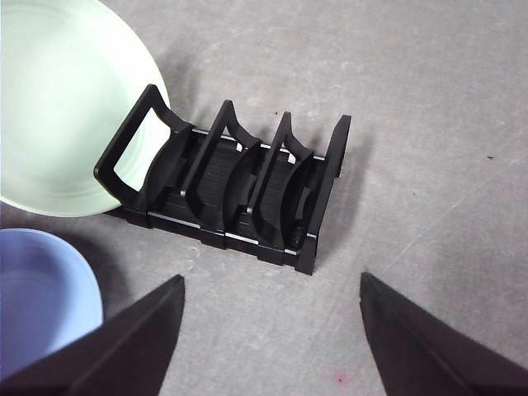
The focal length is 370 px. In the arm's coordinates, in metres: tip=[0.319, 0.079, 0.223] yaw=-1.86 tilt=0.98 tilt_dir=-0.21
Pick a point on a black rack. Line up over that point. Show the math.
Black rack: at (240, 194)
Spot straight below the gripper: (298, 382)
Offset right in the image ≈ -0.048 m
Offset up in the image ≈ 0.159 m
Image right, in the arm's axes = (cos(yaw), sin(yaw)) = (cos(-1.86), sin(-1.86)) = (-0.285, -0.958)
Image up, in the arm's axes = (-sin(yaw), cos(yaw)) = (0.958, -0.285)
Move = offset right · image right + offset up · image up = -0.048 · (-0.285, -0.958) + 0.159 · (0.958, -0.285) = (0.166, 0.001) m
Goal = tip + move = (0.319, 0.079) + (0.166, 0.001) = (0.485, 0.080) m
Length of the move = √(0.166² + 0.001²) = 0.166 m
Lined up already (within 0.02 m)? 0.166 ≥ 0.02, so no
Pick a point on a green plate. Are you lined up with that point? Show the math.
Green plate: at (58, 108)
Spot straight below the gripper: (298, 382)
Offset right in the image ≈ -0.202 m
Offset up in the image ≈ 0.209 m
Image right, in the arm's axes = (cos(yaw), sin(yaw)) = (cos(-1.86), sin(-1.86)) = (-0.285, -0.958)
Image up, in the arm's axes = (-sin(yaw), cos(yaw)) = (0.958, -0.285)
Move = offset right · image right + offset up · image up = -0.202 · (-0.285, -0.958) + 0.209 · (0.958, -0.285) = (0.258, 0.134) m
Goal = tip + move = (0.319, 0.079) + (0.258, 0.134) = (0.577, 0.213) m
Length of the move = √(0.258² + 0.134²) = 0.291 m
Lined up (within 0.02 m)? 0.291 ≥ 0.02, so no
